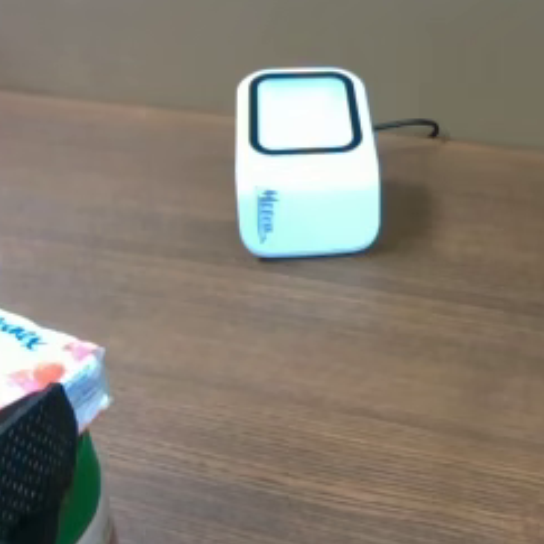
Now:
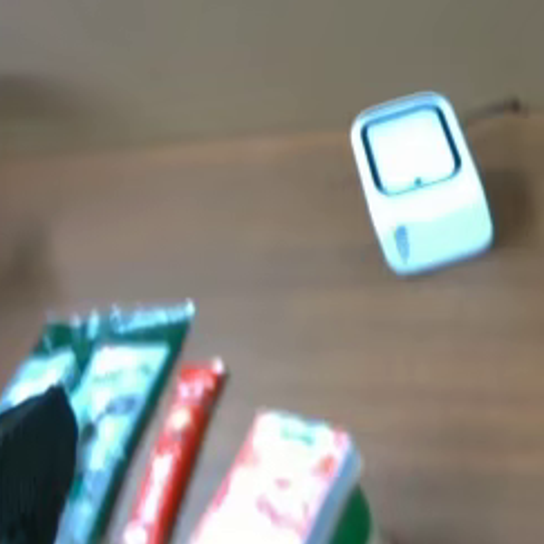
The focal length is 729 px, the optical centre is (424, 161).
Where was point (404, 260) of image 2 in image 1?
[261, 235]
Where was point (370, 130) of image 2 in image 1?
[262, 84]
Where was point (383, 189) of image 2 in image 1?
[259, 145]
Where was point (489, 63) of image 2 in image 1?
[416, 74]
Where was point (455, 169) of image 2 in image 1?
[352, 142]
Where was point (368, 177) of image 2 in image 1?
[244, 131]
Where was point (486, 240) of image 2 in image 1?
[370, 238]
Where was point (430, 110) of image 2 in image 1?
[339, 80]
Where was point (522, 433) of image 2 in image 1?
[361, 457]
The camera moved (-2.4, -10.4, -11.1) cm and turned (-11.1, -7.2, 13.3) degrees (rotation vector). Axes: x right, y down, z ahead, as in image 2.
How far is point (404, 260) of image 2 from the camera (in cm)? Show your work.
In image 1: (261, 235)
Lens distortion: small
With the camera's turn undone = (261, 235) rotated by (11.1, 7.2, -13.3) degrees = (360, 119)
Shift in y = 119 - 260 = -141 px
Pixels from centre = 119 - 161 = -42 px
Depth = (focal length × move down - pixels from centre × move ahead) / shift = (729 × (-10.4) - (-42) × (-11.1)) / (-141) = (-7581.6 - 466.2) / (-141) = -8047.8 / (-141) = 57.1 cm
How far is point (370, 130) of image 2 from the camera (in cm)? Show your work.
In image 1: (262, 84)
Lens distortion: small
With the camera's turn undone = (262, 84) rotated by (11.1, 7.2, -13.3) degrees = (322, -29)
Shift in y = -29 - 130 = -159 px
Pixels from centre = -29 - 161 = -190 px
Depth = (focal length × move down - pixels from centre × move ahead) / shift = (729 × (-10.4) - (-190) × (-11.1)) / (-159) = (-7581.6 - 2109) / (-159) = -9690.6 / (-159) = 60.9 cm
